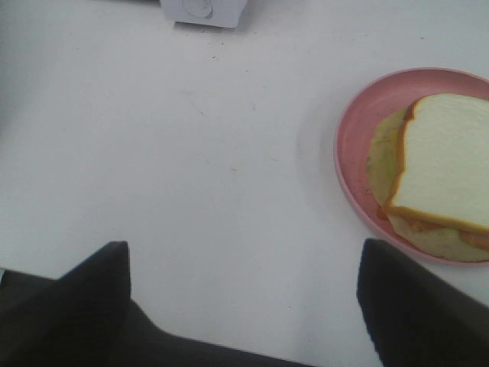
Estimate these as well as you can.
Input: Can you see if the sandwich located at (447, 160) is left of the fingertips? Reply YES or NO.
Output: NO.
Input: How far off is the round pink plate located at (351, 145) from the hand's fingertips (metres)? Number only.
Output: 0.308
Input: gripper pushed 0.5m where it points... still short of the sandwich located at (447, 160)? Reply YES or NO.
Output: NO.
